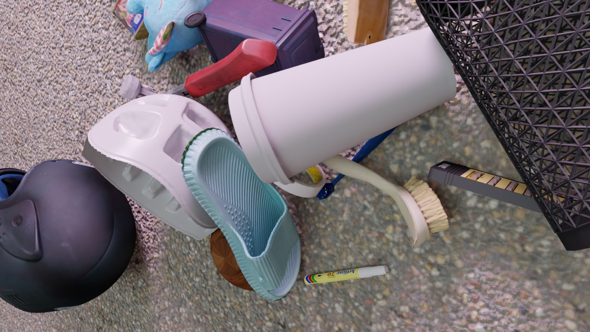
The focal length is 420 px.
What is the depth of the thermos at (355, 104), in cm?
46.5
